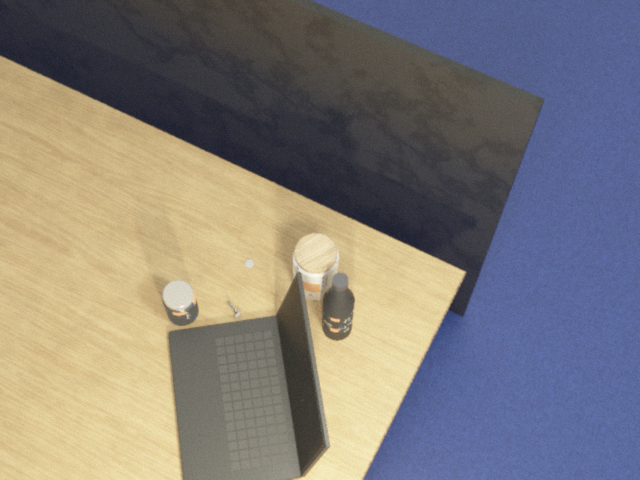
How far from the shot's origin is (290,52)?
6.668 feet

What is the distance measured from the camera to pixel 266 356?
1976 millimetres

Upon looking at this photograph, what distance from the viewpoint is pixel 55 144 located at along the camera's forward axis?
2194 mm

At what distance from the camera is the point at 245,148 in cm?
248.5

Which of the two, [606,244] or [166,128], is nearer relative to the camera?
[166,128]

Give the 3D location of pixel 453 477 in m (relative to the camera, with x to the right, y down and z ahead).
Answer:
(0.330, 0.587, 2.510)

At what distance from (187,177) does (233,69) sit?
256 mm

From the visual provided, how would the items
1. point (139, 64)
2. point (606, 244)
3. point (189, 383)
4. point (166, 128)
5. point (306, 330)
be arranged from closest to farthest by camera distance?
point (306, 330)
point (189, 383)
point (139, 64)
point (166, 128)
point (606, 244)

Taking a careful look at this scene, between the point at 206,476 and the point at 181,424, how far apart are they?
0.11 metres

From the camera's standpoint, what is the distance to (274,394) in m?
1.94

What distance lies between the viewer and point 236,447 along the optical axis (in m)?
1.90

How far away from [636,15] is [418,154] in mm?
1377

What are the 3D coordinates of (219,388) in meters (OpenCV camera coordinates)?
(-0.193, 0.285, 1.947)

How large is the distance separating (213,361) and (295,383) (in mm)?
186

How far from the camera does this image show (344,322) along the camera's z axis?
6.302 ft

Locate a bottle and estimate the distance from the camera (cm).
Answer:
[338,309], 186.9 cm

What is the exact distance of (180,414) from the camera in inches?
75.74

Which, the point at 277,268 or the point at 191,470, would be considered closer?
the point at 191,470
